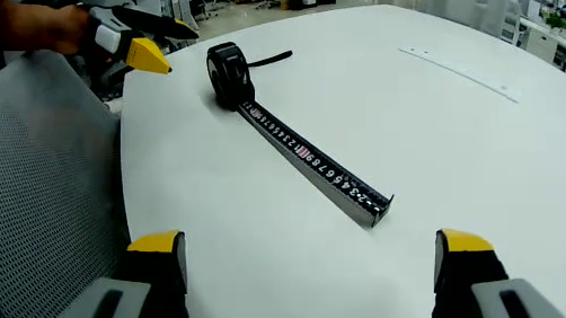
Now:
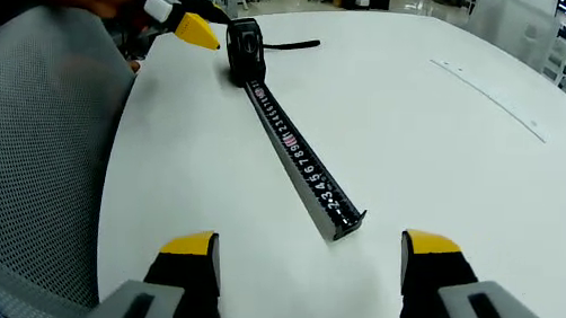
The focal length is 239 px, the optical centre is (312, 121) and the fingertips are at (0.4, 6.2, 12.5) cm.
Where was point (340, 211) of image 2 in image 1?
[370, 202]
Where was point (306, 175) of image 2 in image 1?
[329, 179]
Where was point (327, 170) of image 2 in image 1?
[347, 170]
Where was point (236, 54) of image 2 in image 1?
[223, 81]
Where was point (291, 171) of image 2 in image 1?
[314, 180]
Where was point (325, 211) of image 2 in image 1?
[358, 206]
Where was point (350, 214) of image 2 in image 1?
[379, 202]
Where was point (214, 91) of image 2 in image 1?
[209, 120]
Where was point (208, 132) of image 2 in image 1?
[219, 161]
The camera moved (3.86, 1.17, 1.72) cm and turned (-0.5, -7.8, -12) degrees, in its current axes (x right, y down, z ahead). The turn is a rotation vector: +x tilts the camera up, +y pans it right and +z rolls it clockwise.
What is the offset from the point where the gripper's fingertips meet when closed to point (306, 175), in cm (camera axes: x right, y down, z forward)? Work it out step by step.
Match in image 1: (329, 179)
Lens distortion: small
Without the rotation = (329, 179) rotated by (0.5, 7.8, 12) degrees = (349, 183)
Disparity in x = 349 - 306 = 43 px
Pixels from centre = 349 - 312 = 37 px
Depth = (focal length × move right - pixels from centre × move ahead) / disparity = (239 × 3.86 - 37 × 1.72) / 43 = (922.54 - 63.64) / 43 = 858.9 / 43 = 20.0 cm
Right of the camera = (x - centre x) × depth / focal length = (306 - 312) × 20.0 / 239 = -0.5 cm
Down from the camera = (y - centre y) × depth / focal length = (175 - 121) × 20.0 / 239 = 4.5 cm
From the fingertips = (right, down, depth) - fingertips = (-0.5, 4.5, 20.0) - (0.4, 6.2, 12.5) = (-0.9, -1.7, 7.5) cm
Is that point where the fingertips would close? no
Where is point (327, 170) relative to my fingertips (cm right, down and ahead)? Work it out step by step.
Match in image 1: (347, 170)
Lens distortion: small
Without the rotation = (347, 170) rotated by (0.5, 7.8, 12) degrees = (370, 179)
Disparity in x = 370 - 327 = 43 px
Pixels from centre = 370 - 312 = 58 px
Depth = (focal length × move right - pixels from centre × move ahead) / disparity = (239 × 3.86 - 58 × 1.72) / 43 = (922.54 - 99.76) / 43 = 822.78 / 43 = 19.1 cm
Right of the camera = (x - centre x) × depth / focal length = (327 - 312) × 19.1 / 239 = 1.2 cm
Down from the camera = (y - centre y) × depth / focal length = (170 - 121) × 19.1 / 239 = 3.9 cm
From the fingertips = (right, down, depth) - fingertips = (1.2, 3.9, 19.1) - (0.4, 6.2, 12.5) = (0.8, -2.3, 6.6) cm
Is that point where the fingertips would close? no
